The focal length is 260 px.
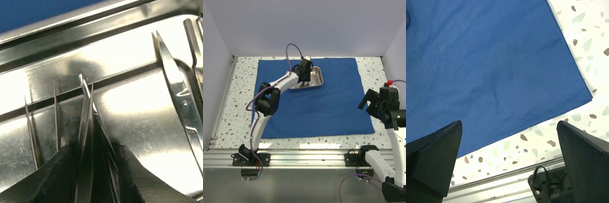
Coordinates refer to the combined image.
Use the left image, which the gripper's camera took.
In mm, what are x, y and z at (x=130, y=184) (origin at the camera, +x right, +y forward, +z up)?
(10, 88, -29)

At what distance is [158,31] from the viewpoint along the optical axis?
0.157m

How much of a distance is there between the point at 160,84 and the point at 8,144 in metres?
0.099

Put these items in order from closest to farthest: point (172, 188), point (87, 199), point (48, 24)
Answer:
point (172, 188)
point (48, 24)
point (87, 199)

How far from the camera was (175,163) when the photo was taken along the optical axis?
16.0cm

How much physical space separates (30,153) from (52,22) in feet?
0.267

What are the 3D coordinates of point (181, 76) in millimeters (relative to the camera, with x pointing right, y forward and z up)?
(50, 158, 16)

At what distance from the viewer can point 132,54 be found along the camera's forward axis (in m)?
0.157

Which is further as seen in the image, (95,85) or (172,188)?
(95,85)

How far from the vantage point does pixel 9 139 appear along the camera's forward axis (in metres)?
0.154

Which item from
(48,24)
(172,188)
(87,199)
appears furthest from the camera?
(87,199)

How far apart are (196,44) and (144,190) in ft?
0.361

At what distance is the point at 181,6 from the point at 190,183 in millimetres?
110

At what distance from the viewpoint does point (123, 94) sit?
157 mm

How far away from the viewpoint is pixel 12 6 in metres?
0.151

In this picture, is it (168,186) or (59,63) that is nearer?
(168,186)

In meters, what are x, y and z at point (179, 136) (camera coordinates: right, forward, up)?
(0.050, 0.160, -0.022)

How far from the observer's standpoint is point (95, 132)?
0.156 metres

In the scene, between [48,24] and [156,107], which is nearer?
[48,24]

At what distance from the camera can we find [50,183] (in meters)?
0.091

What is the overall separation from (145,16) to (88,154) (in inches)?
3.52

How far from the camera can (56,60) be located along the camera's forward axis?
0.505 ft

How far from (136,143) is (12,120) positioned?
0.251 ft
